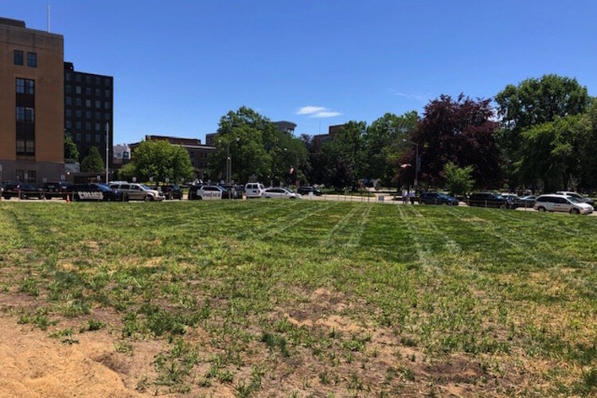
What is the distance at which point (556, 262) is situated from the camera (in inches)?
425

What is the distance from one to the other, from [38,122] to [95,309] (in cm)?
6601

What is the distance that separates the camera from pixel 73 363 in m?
4.32

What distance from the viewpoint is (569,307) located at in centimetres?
675

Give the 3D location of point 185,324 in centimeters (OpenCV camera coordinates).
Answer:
(-142, 157, 560)

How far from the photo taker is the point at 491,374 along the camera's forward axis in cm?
442

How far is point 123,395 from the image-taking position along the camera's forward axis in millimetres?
3807

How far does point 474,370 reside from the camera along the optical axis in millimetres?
4504

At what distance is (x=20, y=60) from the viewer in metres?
60.6

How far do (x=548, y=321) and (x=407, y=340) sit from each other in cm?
227

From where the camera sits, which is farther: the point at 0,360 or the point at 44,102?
the point at 44,102

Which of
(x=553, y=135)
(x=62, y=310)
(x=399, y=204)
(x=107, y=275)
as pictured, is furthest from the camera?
(x=553, y=135)

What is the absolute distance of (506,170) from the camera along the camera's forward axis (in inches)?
3083

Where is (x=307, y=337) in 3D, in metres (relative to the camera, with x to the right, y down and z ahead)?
(0.11, 1.64, 5.33)

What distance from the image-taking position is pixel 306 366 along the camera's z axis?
453 cm

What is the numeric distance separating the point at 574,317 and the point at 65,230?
568 inches

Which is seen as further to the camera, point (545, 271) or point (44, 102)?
point (44, 102)

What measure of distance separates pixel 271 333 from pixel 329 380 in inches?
53.1

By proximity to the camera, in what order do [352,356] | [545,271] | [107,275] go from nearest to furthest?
[352,356]
[107,275]
[545,271]

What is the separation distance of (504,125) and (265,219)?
6868 cm

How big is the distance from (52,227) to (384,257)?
11.7 meters

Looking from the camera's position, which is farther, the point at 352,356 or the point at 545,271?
the point at 545,271

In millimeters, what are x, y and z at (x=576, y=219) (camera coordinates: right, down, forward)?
(15948, 1164, 25703)
